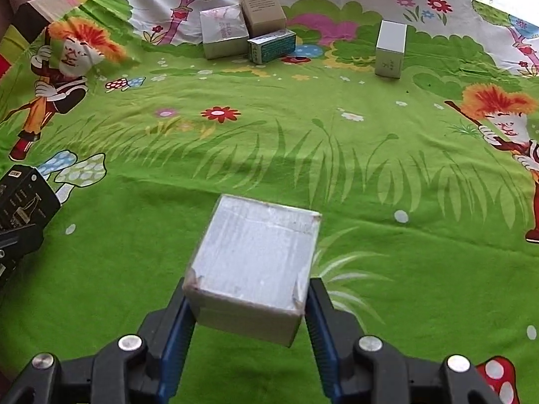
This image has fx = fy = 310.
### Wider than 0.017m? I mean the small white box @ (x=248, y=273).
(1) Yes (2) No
(1) Yes

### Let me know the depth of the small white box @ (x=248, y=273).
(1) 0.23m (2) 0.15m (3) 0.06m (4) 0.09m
(4) 0.09m

